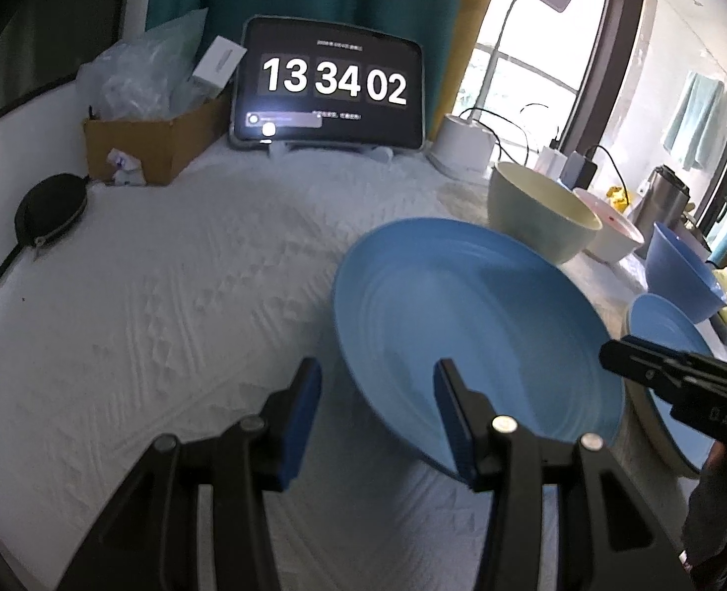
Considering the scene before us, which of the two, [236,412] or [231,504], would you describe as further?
[236,412]

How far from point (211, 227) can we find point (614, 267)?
1.507ft

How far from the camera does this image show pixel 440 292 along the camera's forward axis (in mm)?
195

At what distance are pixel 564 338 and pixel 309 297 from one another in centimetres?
17.6

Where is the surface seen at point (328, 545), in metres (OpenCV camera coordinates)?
(-0.014, 0.095, 0.087)

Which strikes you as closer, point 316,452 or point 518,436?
point 518,436

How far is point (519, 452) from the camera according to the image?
0.064 m

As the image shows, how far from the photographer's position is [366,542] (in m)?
0.090

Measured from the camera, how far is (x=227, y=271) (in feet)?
0.574

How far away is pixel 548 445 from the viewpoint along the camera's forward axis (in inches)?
2.72

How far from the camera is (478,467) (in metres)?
0.066

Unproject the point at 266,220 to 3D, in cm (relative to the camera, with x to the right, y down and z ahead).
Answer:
(-7.4, -5.7, 21.9)

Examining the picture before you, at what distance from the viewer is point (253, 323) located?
154mm

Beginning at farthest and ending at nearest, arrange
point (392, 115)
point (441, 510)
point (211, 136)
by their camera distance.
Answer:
point (392, 115)
point (211, 136)
point (441, 510)

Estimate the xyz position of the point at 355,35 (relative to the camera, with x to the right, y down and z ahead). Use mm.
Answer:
(-14, -336, 287)

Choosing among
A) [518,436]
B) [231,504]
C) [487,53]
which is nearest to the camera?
[231,504]

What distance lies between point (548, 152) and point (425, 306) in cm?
38.5

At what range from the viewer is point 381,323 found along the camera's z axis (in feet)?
0.544

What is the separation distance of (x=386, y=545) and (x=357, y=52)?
1.500 feet

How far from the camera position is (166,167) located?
8.64 inches

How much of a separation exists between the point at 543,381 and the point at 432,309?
85 mm

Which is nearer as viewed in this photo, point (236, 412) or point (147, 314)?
point (236, 412)

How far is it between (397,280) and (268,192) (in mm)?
144
